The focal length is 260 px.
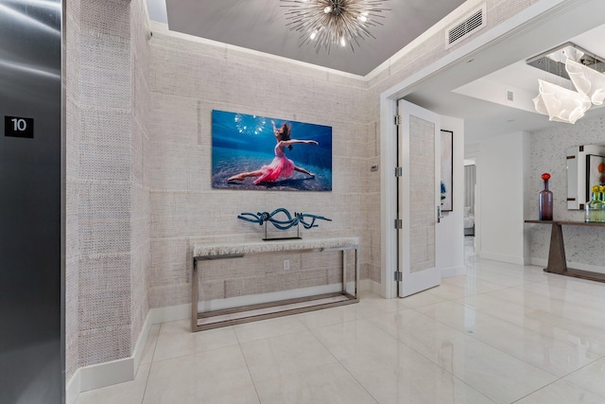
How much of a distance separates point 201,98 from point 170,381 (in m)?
2.39

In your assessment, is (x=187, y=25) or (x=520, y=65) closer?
(x=187, y=25)

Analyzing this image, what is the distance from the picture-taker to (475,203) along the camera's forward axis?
580 centimetres

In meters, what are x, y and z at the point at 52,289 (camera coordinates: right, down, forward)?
(-1.21, 0.43, 1.27)

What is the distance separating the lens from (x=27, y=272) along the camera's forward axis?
3.93 feet

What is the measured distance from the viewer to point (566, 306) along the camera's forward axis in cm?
287

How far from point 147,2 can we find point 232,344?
298 cm

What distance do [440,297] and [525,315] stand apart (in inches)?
30.7

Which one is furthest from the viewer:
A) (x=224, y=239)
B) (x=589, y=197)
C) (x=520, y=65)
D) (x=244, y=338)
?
(x=589, y=197)

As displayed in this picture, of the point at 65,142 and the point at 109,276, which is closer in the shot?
the point at 65,142

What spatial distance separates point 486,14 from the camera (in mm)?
2016

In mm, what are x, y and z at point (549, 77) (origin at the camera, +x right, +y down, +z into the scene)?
(3327, -1679, 3535)

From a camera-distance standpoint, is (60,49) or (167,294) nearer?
(60,49)

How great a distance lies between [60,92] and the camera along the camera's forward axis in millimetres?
1328

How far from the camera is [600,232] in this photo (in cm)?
415

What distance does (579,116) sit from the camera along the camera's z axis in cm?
309

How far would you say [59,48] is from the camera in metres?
1.31

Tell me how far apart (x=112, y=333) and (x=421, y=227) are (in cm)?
325

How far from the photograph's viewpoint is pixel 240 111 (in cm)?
279

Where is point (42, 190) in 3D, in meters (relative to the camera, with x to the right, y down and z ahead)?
(-1.24, -0.05, 1.25)

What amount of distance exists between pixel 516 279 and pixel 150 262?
16.0 feet

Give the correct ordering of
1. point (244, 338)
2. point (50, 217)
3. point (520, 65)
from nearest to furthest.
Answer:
point (50, 217) < point (244, 338) < point (520, 65)

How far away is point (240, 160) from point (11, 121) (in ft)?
5.69
